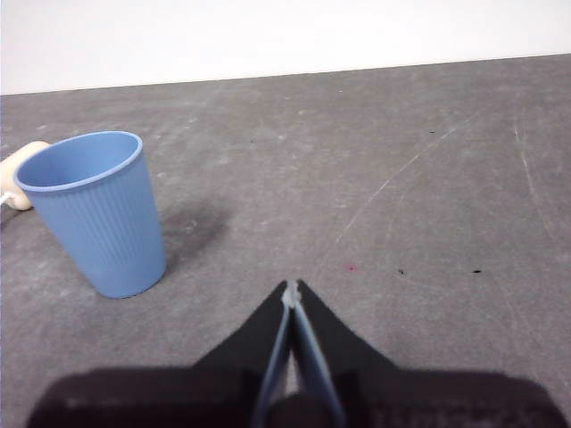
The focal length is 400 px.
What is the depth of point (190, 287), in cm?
30.8
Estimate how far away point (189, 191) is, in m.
0.43
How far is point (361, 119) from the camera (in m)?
0.53
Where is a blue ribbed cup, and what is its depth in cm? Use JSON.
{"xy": [86, 183], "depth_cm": 24.3}
